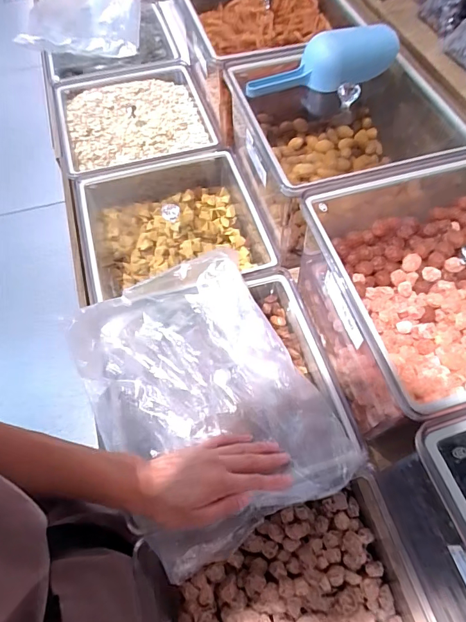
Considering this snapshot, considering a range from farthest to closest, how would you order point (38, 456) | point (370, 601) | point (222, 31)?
point (222, 31)
point (370, 601)
point (38, 456)

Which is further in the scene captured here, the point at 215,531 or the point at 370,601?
the point at 370,601

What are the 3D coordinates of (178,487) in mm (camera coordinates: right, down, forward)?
(-58, 186, 426)

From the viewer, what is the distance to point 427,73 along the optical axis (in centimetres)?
63.8

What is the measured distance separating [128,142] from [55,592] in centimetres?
75.9

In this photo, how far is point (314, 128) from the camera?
76.5 cm

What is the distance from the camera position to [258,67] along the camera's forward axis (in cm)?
67.4

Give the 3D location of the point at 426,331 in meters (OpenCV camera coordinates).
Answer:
(0.248, 0.026, 0.518)

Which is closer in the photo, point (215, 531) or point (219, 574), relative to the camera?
point (215, 531)

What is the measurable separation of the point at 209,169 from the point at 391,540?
0.688 m

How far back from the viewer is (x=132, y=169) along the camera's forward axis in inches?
30.19

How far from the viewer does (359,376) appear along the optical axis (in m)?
0.516

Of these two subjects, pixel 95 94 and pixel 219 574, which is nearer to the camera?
pixel 219 574

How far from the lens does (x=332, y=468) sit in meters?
0.491

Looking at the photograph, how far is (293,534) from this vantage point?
1.727 ft

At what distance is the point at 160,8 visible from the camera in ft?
3.630

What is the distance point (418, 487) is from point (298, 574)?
0.204 meters

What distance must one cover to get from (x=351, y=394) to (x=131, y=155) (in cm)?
61.2

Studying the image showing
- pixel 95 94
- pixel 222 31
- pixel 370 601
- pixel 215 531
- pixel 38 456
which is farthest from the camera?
pixel 95 94

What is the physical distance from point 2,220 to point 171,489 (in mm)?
2060

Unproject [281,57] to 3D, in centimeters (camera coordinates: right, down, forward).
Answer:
(8.0, -42.1, 67.1)

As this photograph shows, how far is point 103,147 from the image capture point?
81.2 centimetres

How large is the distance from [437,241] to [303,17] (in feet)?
1.874
